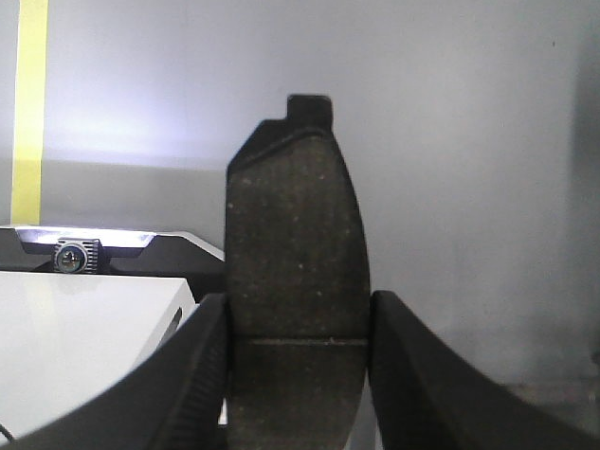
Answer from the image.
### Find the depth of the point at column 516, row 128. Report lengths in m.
1.052 metres.

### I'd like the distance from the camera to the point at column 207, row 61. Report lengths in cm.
102.2 centimetres.

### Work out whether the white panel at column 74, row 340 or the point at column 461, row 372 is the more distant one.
The white panel at column 74, row 340.

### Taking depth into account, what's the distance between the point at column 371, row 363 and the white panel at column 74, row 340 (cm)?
60.5 centimetres.

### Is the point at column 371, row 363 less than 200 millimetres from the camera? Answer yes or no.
Yes.

